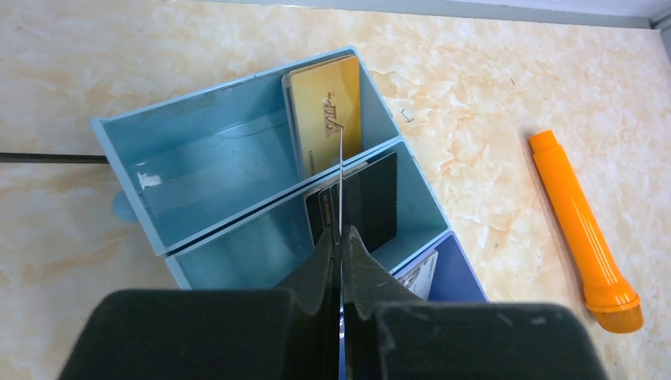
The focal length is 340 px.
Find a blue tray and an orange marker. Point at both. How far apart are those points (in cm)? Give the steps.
Blue tray: pixel (198, 158), depth: about 25.0 cm
Orange marker: pixel (581, 229), depth: about 37.8 cm
Difference in the image plane: about 38.0 cm
Depth difference = 37.8 - 25.0 = 12.8 cm
Total distance = sqrt(difference in the image plane^2 + depth difference^2) = sqrt(38.0^2 + 12.8^2) = 40.1 cm
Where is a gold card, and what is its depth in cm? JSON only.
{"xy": [328, 111], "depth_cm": 23.8}
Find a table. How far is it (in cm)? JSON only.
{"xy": [490, 95], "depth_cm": 40.1}
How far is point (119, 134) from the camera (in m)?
0.185
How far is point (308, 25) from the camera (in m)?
0.315
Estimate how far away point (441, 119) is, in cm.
36.0
